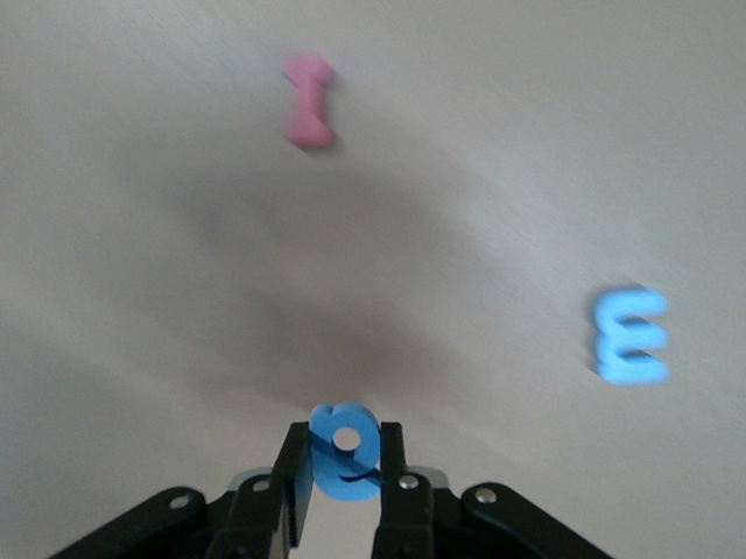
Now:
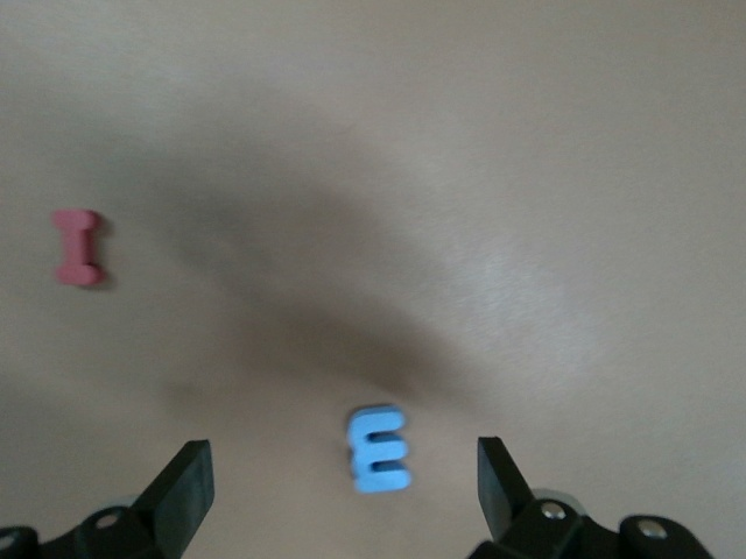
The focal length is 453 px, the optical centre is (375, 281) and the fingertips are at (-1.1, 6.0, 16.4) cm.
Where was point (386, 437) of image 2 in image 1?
[641, 324]
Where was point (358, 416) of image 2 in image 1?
[607, 296]
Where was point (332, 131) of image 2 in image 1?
out of view
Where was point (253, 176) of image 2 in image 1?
out of view
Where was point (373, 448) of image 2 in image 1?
[626, 335]
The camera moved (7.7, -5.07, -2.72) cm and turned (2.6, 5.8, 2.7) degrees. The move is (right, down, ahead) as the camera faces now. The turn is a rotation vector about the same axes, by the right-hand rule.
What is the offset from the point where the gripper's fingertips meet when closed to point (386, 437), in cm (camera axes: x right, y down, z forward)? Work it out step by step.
In image 1: (641, 324)
Lens distortion: small
With the camera's turn undone = (641, 324) rotated by (-2.6, -5.8, -2.7) degrees = (586, 331)
Parallax in x = 586 − 386 = 200 px
Pixels from centre = 586 − 375 = 211 px
Depth = (focal length × move right − pixels from centre × move ahead) ÷ parallax = (453 × 7.7 − 211 × (-2.72)) ÷ 200 = (3488.1 − (-573.92)) ÷ 200 = 4062.02 ÷ 200 = 20.3 cm
Right of the camera = (x − centre x) × depth ÷ focal length = (386 − 375) × 20.3 ÷ 453 = 0.5 cm
Down from the camera = (y − centre y) × depth ÷ focal length = (437 − 281) × 20.3 ÷ 453 = 7.0 cm
From the fingertips = (right, down, depth) − fingertips = (0.5, 7.0, 20.3) − (-1.1, 6.0, 16.4) = (1.6, 1.0, 3.9) cm
Is that point where the fingertips would close? no
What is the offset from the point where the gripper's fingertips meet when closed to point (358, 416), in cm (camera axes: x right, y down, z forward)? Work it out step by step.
In image 1: (607, 296)
Lens distortion: small
With the camera's turn undone = (607, 296) rotated by (-2.6, -5.8, -2.7) degrees = (553, 306)
Parallax in x = 553 − 358 = 195 px
Pixels from centre = 553 − 375 = 178 px
Depth = (focal length × move right − pixels from centre × move ahead) ÷ parallax = (453 × 7.7 − 178 × (-2.72)) ÷ 195 = (3488.1 − (-484.16)) ÷ 195 = 3972.26 ÷ 195 = 20.4 cm
Right of the camera = (x − centre x) × depth ÷ focal length = (358 − 375) × 20.4 ÷ 453 = -0.8 cm
Down from the camera = (y − centre y) × depth ÷ focal length = (416 − 281) × 20.4 ÷ 453 = 6.1 cm
From the fingertips = (right, down, depth) − fingertips = (-0.8, 6.1, 20.4) − (-1.1, 6.0, 16.4) = (0.3, 0.1, 4.0) cm
Is that point where the fingertips would close? no
